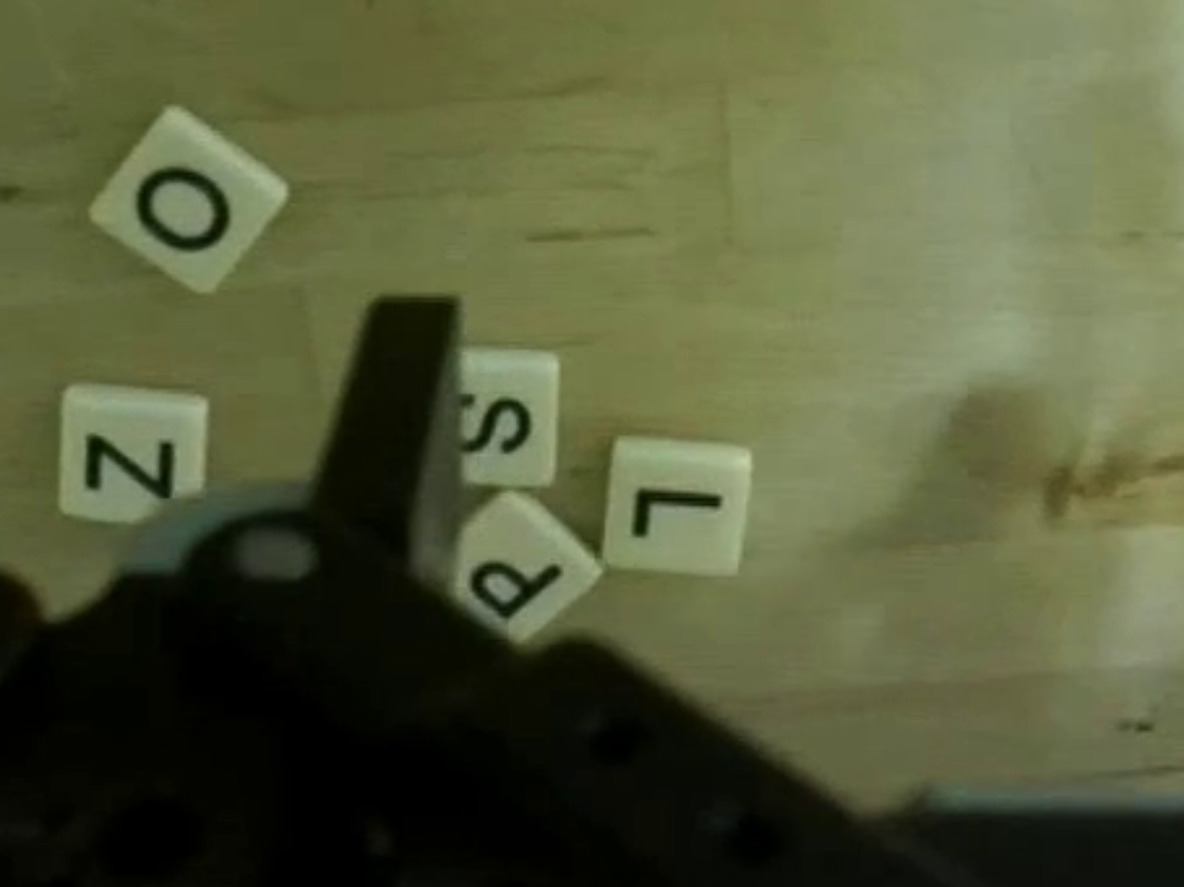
A gripper closing on the tile at pixel 679,494 needs an opening of about 0.02 m.
